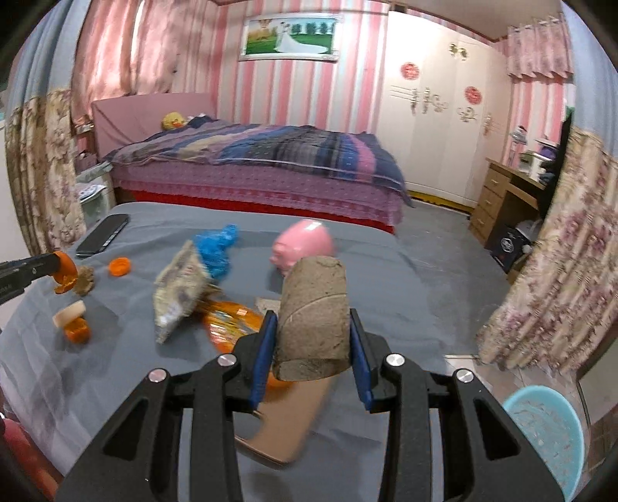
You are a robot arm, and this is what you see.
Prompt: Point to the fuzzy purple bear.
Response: Not in this picture

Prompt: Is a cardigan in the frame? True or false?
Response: False

Prompt: Please report the distance between the lens and the squashed cardboard tube. Report lengths in centimetres.
Response: 10.5 centimetres

Prompt: Is pixel <491, 322> set back farther from the camera than pixel <328, 128>? True or false?
Response: False

